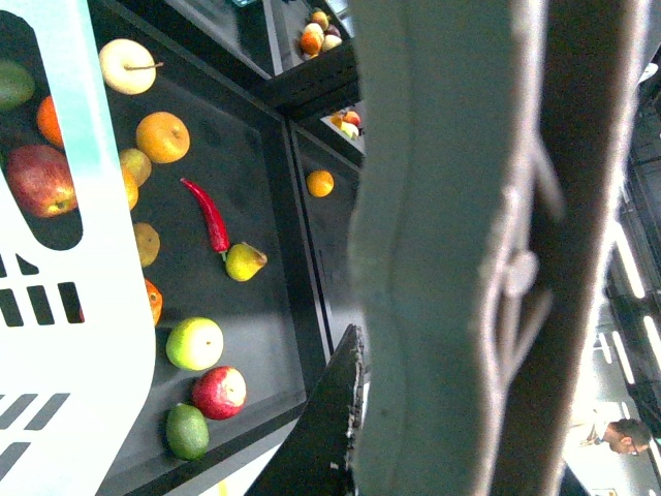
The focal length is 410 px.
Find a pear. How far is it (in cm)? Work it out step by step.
Location: (246, 261)
Edges: (229, 275), (256, 248)
Span in pixels = √((256 − 229)² + (275 − 248)²) = 38 px
Real span ≈ 7.2 cm
Distance = focal length × real span ÷ span in pixels = 410 × 7.2 ÷ 38 = 77.7 cm
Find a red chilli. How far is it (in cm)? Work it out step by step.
Location: (209, 216)
Edges: (193, 182), (226, 251)
Span in pixels = √((226 − 193)² + (251 − 182)²) = 76 px
Real span ≈ 14.0 cm
Distance = focal length × real span ÷ span in pixels = 410 × 14.0 ÷ 76 = 75.5 cm
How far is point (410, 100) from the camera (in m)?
0.073
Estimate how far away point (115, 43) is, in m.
0.607
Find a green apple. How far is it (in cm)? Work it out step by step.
Location: (194, 344)
Edges: (167, 339), (222, 348)
Span in pixels = √((222 − 167)² + (348 − 339)²) = 56 px
Real span ≈ 8.1 cm
Distance = focal length × real span ÷ span in pixels = 410 × 8.1 ÷ 56 = 59.3 cm
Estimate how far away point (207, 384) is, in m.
0.631
